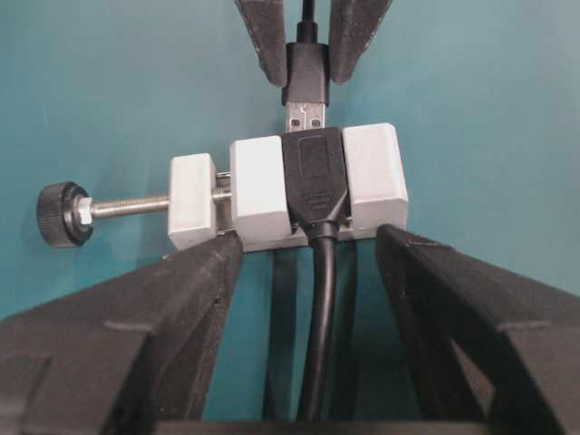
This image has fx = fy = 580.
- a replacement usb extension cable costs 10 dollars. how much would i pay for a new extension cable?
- a replacement would cost you 10 dollars.
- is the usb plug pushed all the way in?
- no, part of its metal end is still showing.
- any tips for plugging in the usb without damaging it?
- keep it lined up straight with the socket and push gently without twisting.
- How far off is the spot at pixel (390, 192) from whoever took this picture (m)? Round it.
- about 0.15 metres
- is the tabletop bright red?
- no, it's teal
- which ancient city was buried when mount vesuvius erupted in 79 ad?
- pompeii was buried by the eruption.
- distance from camera to the female connector at pixel (313, 177) (m)? Round it.
- about 0.15 metres
